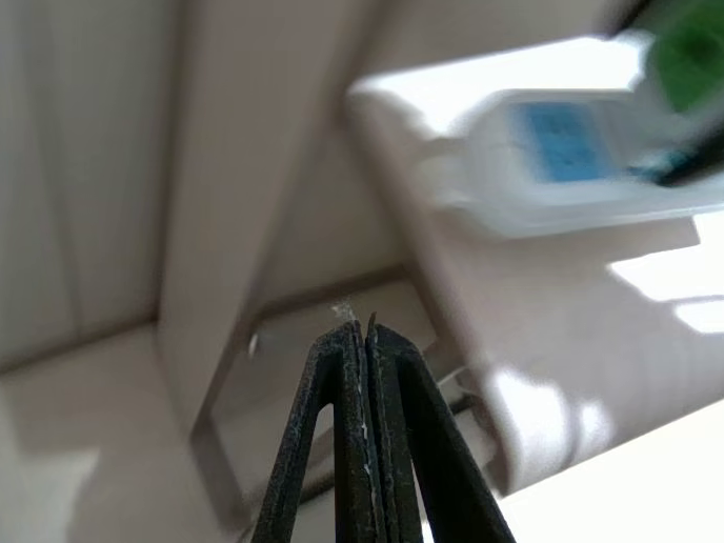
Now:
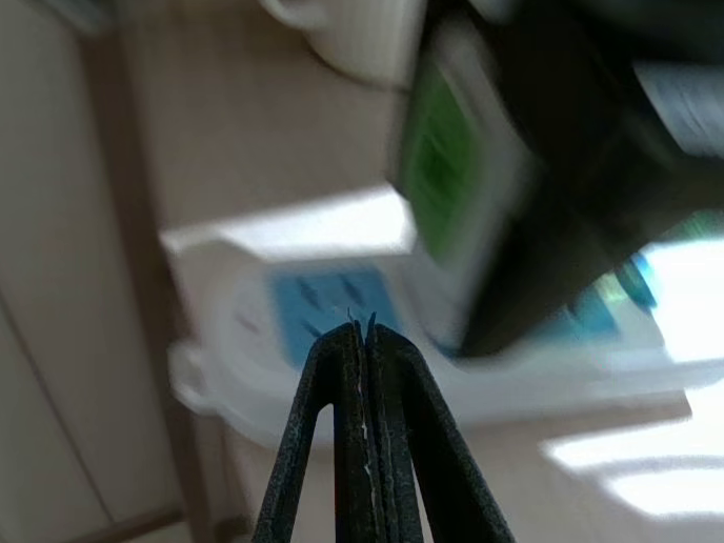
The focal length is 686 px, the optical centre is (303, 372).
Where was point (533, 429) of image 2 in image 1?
[603, 251]
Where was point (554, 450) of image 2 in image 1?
[616, 267]
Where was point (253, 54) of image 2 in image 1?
out of view
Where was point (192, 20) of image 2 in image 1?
out of view
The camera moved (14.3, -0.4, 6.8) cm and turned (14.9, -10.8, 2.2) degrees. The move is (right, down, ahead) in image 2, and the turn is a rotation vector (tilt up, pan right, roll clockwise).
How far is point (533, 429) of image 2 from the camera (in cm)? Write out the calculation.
In image 1: (603, 251)
Lens distortion: small
Without the rotation = (603, 251) rotated by (-14.9, 10.8, -2.2) degrees = (765, 413)
Disparity in x = 765 - 533 = 232 px
Pixels from centre = 765 - 303 = 462 px
Depth = (focal length * move right - pixels from centre * move ahead) / disparity = (686 * 14.3 - 462 * 6.8) / 232 = (9809.8 - 3141.6) / 232 = 6668.2 / 232 = 28.7 cm
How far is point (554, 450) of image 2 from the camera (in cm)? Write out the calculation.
In image 1: (616, 267)
Lens distortion: small
Without the rotation = (616, 267) rotated by (-14.9, 10.8, -2.2) degrees = (784, 429)
Disparity in x = 784 - 554 = 230 px
Pixels from centre = 784 - 303 = 481 px
Depth = (focal length * move right - pixels from centre * move ahead) / disparity = (686 * 14.3 - 481 * 6.8) / 230 = (9809.8 - 3270.8) / 230 = 6539 / 230 = 28.4 cm
